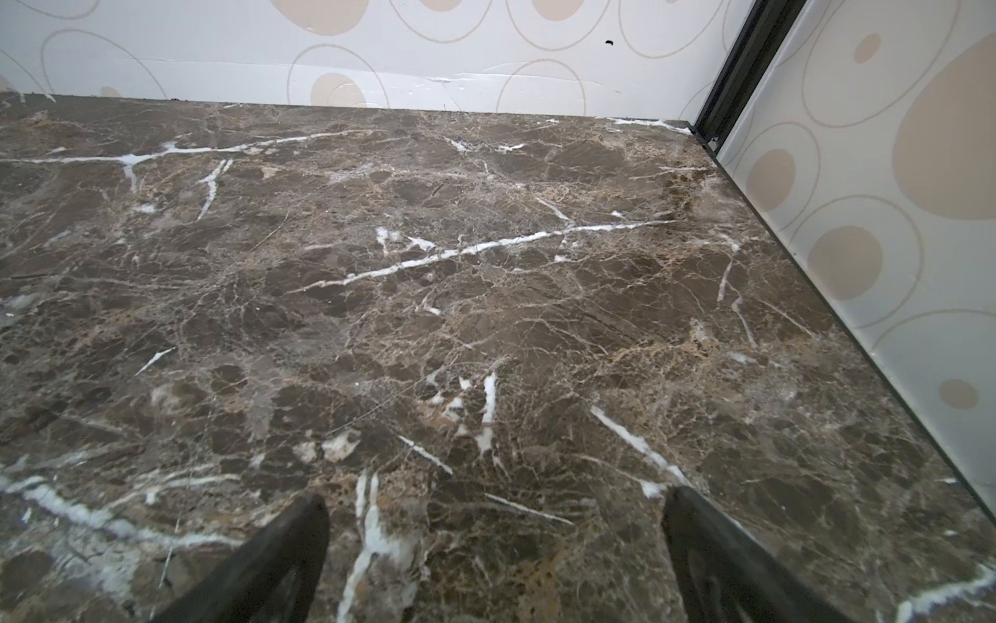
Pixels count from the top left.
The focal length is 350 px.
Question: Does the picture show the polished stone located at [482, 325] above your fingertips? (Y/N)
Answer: Y.

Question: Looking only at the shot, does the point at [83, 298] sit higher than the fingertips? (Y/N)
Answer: Y.

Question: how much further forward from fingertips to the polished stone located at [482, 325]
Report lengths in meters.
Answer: In the pointing direction, the distance still to close between the jaws and the polished stone located at [482, 325] is 0.118 meters.

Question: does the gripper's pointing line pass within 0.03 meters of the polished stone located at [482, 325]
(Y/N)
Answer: Y

